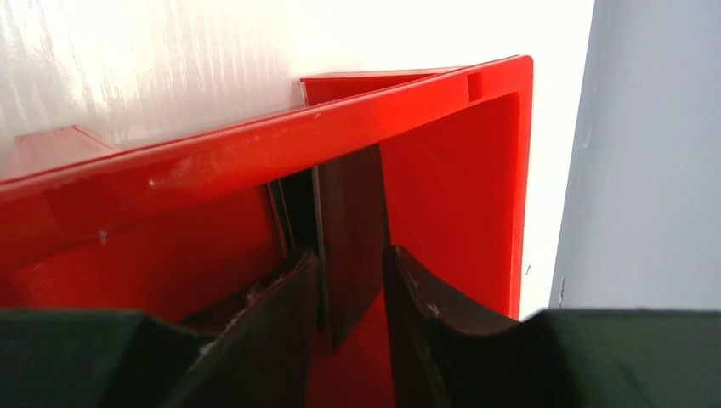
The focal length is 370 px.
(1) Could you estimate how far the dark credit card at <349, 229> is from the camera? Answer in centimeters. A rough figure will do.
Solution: 15 centimeters
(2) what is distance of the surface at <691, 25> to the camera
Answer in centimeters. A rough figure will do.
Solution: 31 centimeters
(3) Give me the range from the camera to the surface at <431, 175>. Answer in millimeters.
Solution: 153 millimeters
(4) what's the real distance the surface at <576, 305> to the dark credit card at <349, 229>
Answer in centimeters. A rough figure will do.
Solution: 41 centimeters
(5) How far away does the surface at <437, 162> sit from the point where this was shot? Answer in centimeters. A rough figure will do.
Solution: 15 centimeters
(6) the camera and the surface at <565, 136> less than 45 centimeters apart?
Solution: Yes
